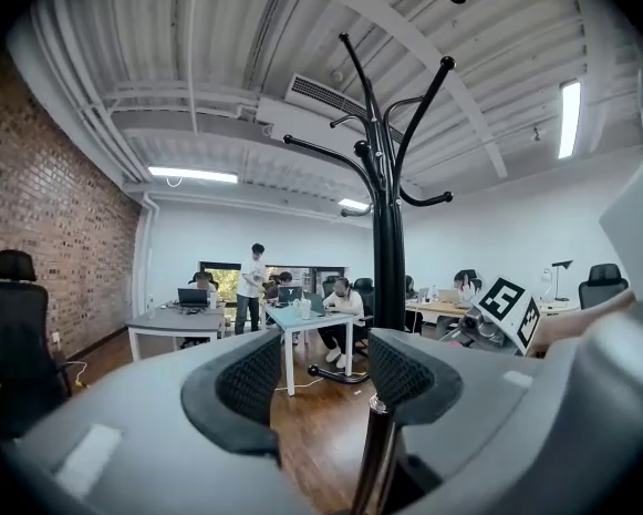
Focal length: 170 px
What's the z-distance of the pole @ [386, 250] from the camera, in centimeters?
25.7 cm

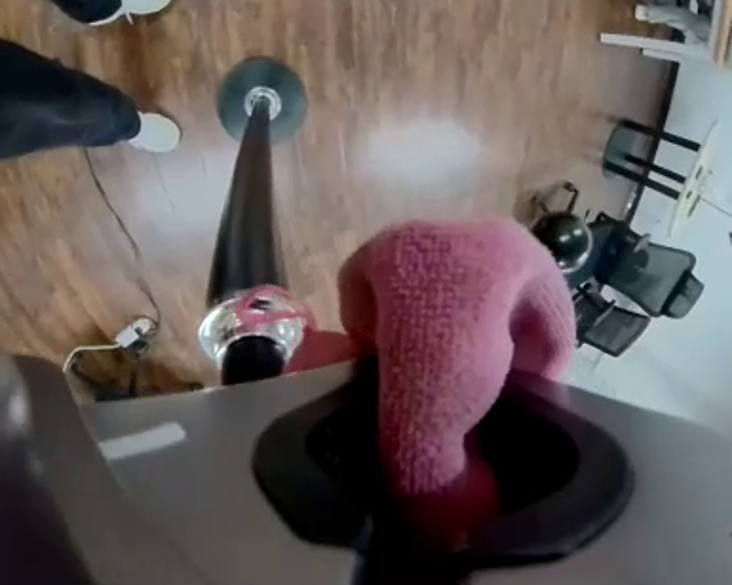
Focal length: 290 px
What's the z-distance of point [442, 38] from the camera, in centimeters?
77.1 cm

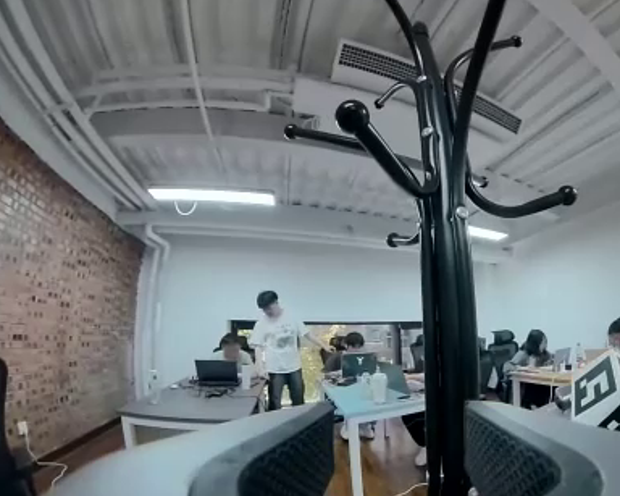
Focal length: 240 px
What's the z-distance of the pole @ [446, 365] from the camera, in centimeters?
15.4 cm

